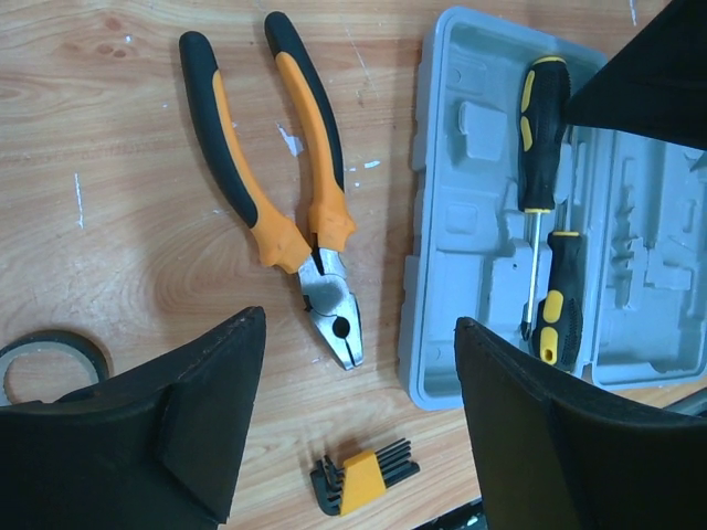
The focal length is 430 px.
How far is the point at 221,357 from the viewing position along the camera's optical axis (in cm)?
10.4

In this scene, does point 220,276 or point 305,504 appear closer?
point 220,276

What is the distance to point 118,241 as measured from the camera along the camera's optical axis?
0.181 meters

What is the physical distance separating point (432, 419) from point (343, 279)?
0.351ft

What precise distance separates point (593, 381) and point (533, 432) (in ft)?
0.725

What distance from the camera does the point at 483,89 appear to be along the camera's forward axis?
0.783 feet

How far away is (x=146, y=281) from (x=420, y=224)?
128 millimetres

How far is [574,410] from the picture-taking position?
0.227 feet

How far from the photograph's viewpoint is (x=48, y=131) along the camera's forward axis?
0.168 metres

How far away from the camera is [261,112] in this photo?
198 mm

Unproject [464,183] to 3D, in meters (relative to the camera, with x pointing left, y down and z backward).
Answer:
(-0.058, -0.047, -0.239)

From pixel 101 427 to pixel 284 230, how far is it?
0.135 m

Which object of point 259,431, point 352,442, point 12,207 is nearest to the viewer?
point 12,207

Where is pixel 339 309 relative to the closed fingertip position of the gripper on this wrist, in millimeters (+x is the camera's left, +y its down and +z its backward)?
(9, 1, -55)

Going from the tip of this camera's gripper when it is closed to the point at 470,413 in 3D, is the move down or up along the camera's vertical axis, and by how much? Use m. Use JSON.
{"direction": "down", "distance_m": 0.023}

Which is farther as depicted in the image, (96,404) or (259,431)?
(259,431)

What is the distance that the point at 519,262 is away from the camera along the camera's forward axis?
241mm

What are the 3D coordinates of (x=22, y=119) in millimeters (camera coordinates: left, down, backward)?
(130, -58, -164)

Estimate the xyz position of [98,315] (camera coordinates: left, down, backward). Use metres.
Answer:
(0.110, 0.020, -0.180)

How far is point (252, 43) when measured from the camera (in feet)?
0.637

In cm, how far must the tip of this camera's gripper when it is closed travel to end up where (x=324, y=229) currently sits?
6.0

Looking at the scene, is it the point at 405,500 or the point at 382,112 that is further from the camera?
the point at 405,500

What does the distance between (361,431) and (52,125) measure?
20.0 cm

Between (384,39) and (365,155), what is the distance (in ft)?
0.197

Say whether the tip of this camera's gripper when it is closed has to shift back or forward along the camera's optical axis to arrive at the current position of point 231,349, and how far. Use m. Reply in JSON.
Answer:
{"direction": "back", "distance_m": 0.038}

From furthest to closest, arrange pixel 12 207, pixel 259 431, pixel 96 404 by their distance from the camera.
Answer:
pixel 259 431 > pixel 12 207 > pixel 96 404

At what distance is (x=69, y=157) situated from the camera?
0.171 m
